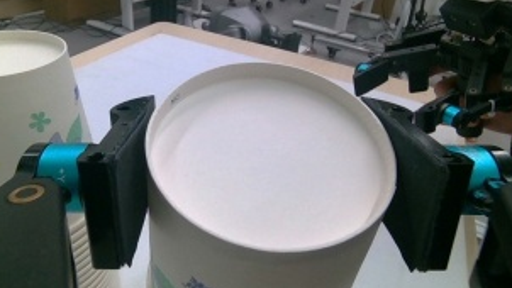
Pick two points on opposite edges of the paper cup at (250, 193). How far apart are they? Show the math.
True size ~ 5.3 cm
Opposite edges: (150, 193), (392, 193)
Size in the image = 392 - 150 = 242 px
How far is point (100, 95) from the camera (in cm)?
47.1
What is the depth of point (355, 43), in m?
2.635
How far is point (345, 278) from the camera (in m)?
0.082
